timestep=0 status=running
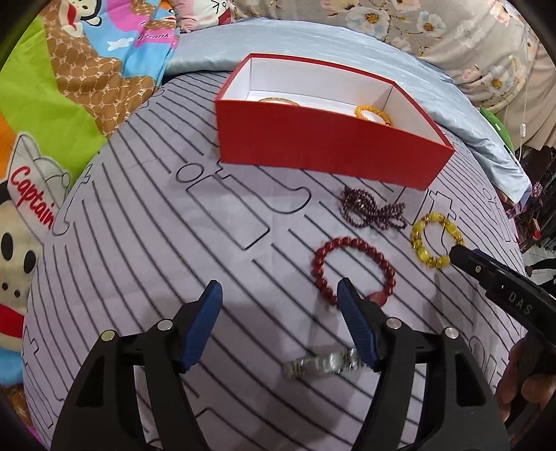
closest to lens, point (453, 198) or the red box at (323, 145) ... The red box at (323, 145)
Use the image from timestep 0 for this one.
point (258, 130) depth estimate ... 159 mm
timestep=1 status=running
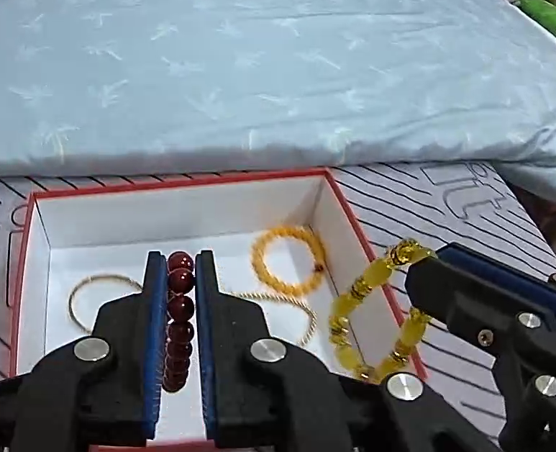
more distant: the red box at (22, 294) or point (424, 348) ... Point (424, 348)
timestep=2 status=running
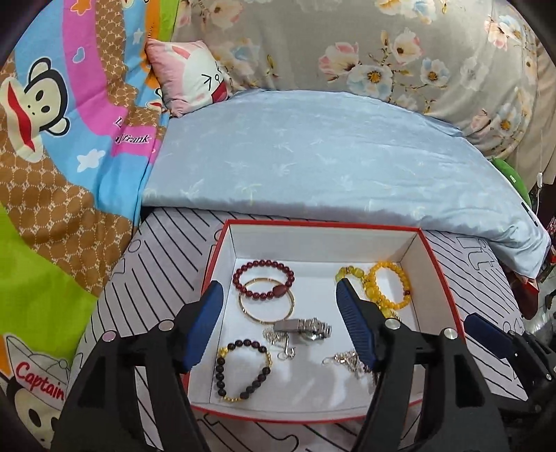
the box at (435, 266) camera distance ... 181 mm
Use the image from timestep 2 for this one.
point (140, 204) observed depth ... 305 mm
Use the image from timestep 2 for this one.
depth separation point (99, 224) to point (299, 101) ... 477 mm
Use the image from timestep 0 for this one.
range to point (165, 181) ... 172 mm
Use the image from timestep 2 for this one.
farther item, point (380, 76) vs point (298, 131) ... Point (380, 76)
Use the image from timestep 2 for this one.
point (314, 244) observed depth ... 238 mm
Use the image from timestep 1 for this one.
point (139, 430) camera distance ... 70 mm
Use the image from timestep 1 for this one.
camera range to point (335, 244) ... 350 mm
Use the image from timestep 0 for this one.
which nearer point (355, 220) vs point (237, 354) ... Point (237, 354)
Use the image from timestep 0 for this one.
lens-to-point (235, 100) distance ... 136 mm
